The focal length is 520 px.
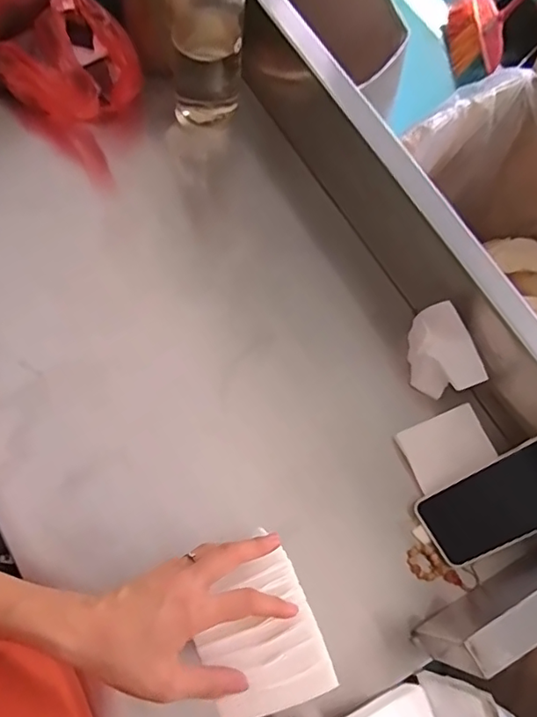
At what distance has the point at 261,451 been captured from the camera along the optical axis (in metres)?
0.56

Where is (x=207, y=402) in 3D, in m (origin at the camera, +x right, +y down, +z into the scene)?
(-0.070, 0.053, 0.560)

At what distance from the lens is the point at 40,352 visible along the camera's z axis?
527 mm

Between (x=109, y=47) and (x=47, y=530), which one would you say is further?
(x=109, y=47)

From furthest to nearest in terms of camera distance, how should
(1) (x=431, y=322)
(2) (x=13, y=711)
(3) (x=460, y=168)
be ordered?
(3) (x=460, y=168), (1) (x=431, y=322), (2) (x=13, y=711)

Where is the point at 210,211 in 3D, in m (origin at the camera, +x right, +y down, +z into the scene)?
(-0.075, -0.167, 0.648)

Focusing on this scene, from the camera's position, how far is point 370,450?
1.830ft

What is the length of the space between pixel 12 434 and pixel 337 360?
35.4 centimetres

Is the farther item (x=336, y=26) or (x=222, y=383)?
(x=336, y=26)

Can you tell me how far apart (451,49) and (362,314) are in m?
1.81

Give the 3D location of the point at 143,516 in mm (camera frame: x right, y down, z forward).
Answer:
(-134, 169, 515)

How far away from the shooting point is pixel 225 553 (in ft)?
1.24

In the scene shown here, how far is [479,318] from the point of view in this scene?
0.55 meters

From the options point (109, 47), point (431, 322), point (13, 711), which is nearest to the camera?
point (13, 711)

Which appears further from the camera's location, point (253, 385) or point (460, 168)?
point (460, 168)

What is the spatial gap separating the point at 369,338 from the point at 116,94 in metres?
0.44

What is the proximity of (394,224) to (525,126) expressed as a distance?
50.4cm

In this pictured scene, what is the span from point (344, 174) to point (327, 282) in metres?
0.12

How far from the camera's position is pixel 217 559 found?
37.4cm

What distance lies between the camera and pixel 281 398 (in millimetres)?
573

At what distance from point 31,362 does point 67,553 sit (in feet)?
0.65

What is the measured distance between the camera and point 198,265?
61.3 centimetres

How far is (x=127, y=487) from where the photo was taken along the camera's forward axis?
0.52 m
